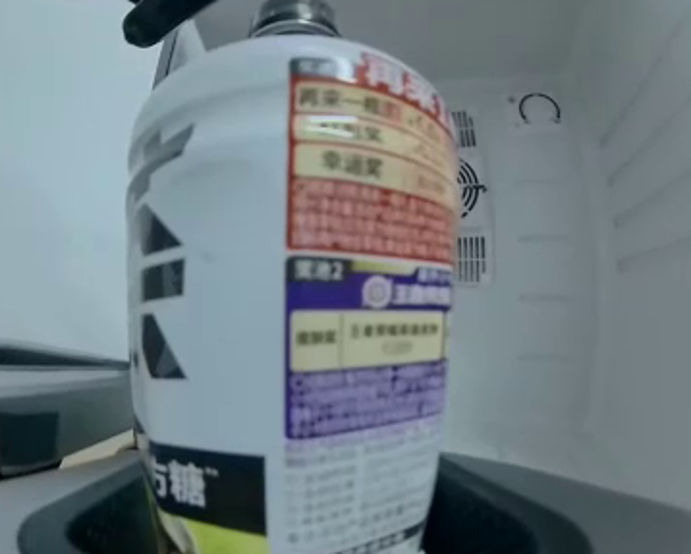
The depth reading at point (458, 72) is 30.4 centimetres.
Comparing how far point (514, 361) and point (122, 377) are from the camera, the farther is point (514, 361).
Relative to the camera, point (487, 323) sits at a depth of 29.0 centimetres.
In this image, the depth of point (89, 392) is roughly 7.3 centimetres.
